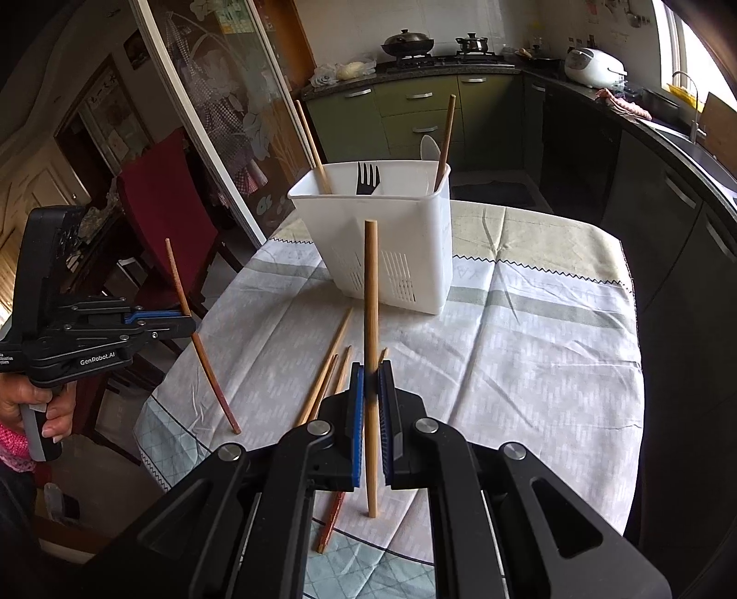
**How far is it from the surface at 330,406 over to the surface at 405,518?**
0.182 metres

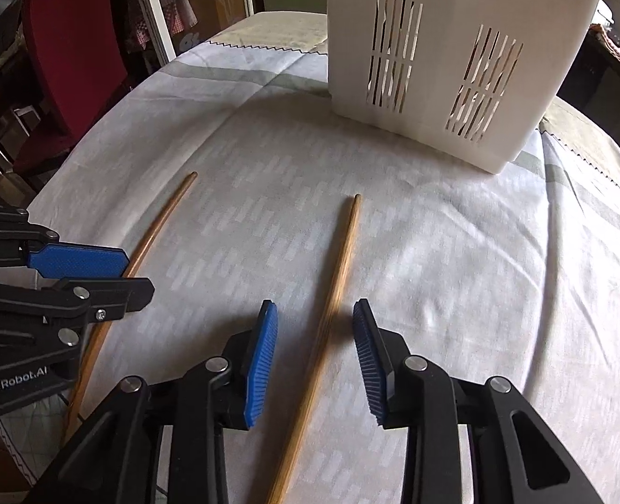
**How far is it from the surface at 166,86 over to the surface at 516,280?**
0.328 metres

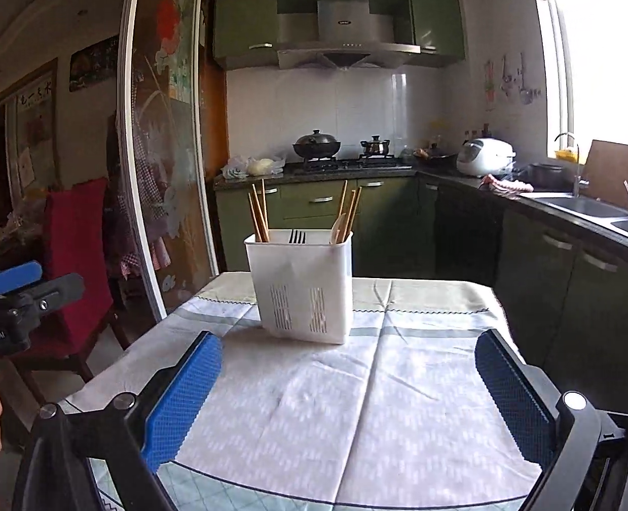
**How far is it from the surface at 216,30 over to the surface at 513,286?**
2.202 metres

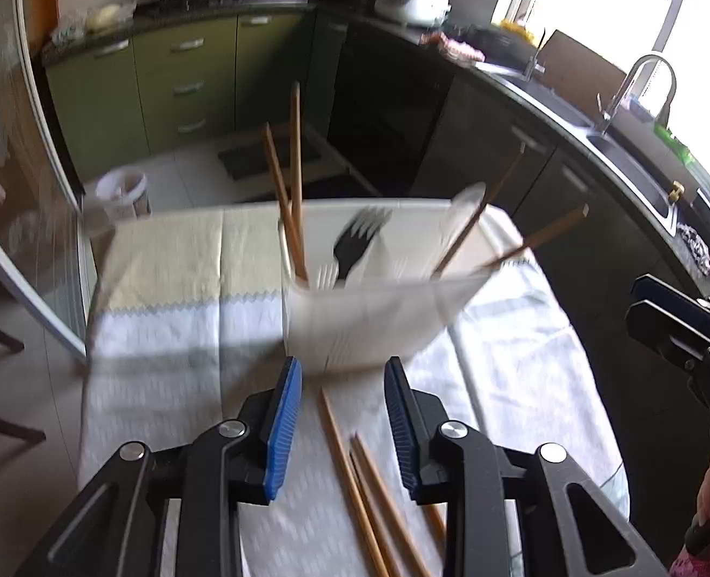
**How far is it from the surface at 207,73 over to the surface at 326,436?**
1.571 metres

